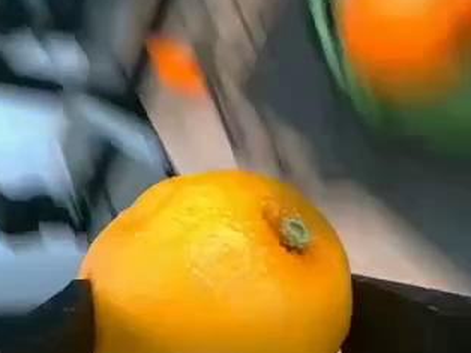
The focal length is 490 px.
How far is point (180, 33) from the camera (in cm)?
60.4
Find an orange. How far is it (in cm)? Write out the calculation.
Pixel: (216, 268)
Edges: (97, 316), (350, 285)
Apparent size = sqrt((350 - 97)^2 + (316 - 285)^2) = 255 px
Actual size: about 5.0 cm
Distance = focal length * actual size / apparent size = 490 * 5.0 / 255 = 9.6 cm
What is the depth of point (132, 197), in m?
0.70
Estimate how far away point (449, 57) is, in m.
0.25
